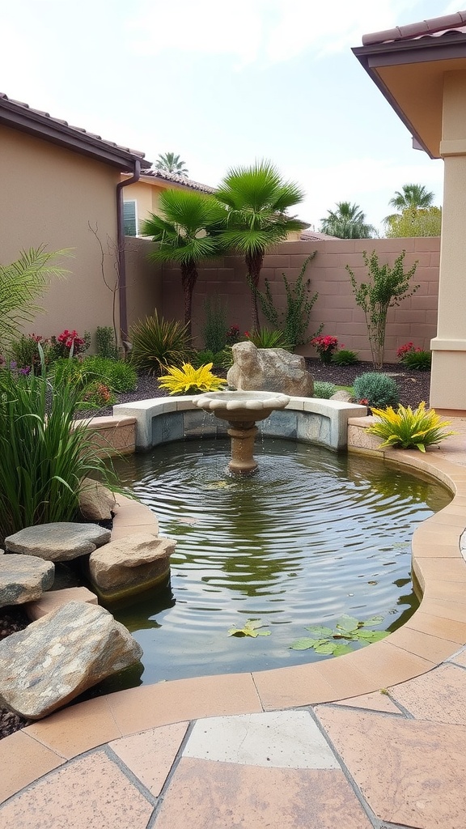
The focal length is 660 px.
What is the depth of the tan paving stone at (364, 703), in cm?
219.1
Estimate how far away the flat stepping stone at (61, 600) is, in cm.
297.5
